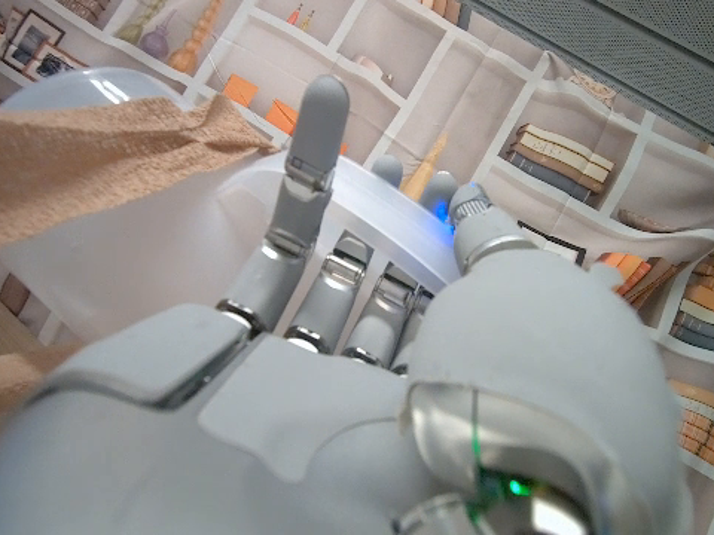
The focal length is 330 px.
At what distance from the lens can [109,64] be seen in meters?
0.656

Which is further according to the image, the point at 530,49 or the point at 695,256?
the point at 530,49

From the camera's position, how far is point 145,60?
64.6cm

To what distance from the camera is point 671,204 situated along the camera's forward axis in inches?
19.03

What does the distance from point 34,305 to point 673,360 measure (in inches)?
41.17

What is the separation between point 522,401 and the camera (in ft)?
0.161

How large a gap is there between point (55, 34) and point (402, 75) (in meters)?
0.651

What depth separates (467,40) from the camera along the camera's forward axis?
56.5cm

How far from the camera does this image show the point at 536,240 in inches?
19.56

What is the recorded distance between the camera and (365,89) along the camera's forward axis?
0.573m

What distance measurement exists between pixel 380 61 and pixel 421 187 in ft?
0.735

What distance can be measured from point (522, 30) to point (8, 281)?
67.13 inches

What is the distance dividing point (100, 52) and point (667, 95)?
1.651 meters

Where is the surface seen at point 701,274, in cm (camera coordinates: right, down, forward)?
(52.9, 0.9, 46.1)

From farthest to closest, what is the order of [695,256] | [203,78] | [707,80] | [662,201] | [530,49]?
[707,80] > [203,78] > [530,49] > [662,201] > [695,256]

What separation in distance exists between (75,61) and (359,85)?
53.0cm

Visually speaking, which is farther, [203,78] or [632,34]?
[632,34]

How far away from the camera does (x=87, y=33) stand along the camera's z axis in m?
0.672

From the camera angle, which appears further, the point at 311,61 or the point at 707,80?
the point at 707,80

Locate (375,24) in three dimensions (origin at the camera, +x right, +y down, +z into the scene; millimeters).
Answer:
(36, -395, 593)

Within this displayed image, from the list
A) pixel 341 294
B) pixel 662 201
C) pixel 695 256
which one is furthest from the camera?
pixel 662 201

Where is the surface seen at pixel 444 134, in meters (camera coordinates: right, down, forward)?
(0.148, -0.205, 0.548)

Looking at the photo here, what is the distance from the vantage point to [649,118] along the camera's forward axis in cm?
50.3
